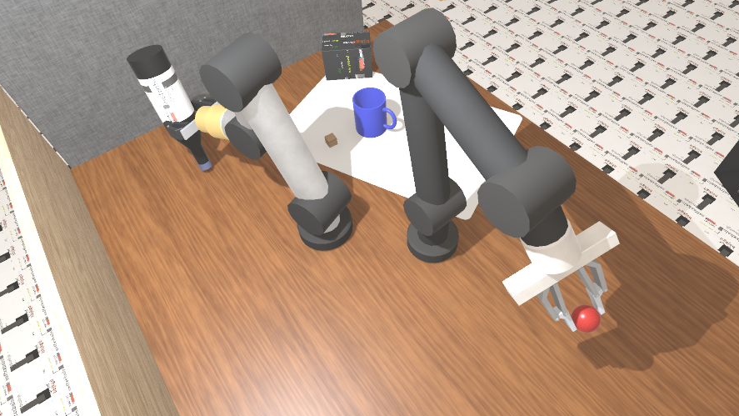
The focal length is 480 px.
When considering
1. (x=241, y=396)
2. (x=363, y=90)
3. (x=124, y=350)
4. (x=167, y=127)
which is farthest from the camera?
(x=363, y=90)

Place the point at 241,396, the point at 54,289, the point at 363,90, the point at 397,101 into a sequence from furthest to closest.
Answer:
the point at 397,101
the point at 363,90
the point at 241,396
the point at 54,289

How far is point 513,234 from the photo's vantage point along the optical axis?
2.002 ft

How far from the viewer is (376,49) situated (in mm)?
701

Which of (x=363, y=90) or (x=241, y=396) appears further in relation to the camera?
(x=363, y=90)

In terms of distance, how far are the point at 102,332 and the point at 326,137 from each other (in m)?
0.682

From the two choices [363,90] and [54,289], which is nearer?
[54,289]

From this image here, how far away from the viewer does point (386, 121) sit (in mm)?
1230

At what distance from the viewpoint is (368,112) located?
1169 mm

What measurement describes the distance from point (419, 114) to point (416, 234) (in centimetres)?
33.0

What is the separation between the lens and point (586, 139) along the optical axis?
2.432 metres

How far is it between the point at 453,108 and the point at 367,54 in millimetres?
753

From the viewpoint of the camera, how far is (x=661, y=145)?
2.376m

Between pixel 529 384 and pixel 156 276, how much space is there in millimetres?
782

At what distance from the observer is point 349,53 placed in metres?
1.318

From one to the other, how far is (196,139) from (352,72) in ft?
1.613

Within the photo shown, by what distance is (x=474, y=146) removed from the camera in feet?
2.039

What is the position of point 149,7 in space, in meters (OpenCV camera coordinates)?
(-0.576, -0.526, 1.253)

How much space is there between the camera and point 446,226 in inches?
37.35

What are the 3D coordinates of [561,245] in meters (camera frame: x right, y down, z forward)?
(0.250, 0.049, 0.623)

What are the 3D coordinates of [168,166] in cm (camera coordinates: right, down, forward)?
(-51.4, -10.7, 122.5)

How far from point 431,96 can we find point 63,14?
3.295 ft
